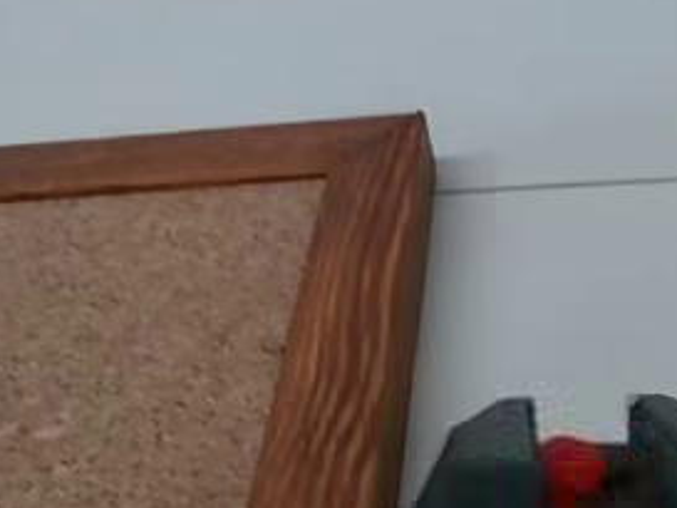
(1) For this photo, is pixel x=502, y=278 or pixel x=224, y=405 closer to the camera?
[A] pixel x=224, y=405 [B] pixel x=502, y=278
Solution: [A]
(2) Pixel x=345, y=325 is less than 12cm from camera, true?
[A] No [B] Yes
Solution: [A]
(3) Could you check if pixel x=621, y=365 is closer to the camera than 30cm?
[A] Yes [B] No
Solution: [A]
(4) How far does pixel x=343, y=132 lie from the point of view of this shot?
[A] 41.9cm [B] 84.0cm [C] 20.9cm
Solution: [C]
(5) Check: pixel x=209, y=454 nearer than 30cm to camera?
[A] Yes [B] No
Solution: [A]
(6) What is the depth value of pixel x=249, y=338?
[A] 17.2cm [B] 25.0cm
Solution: [A]
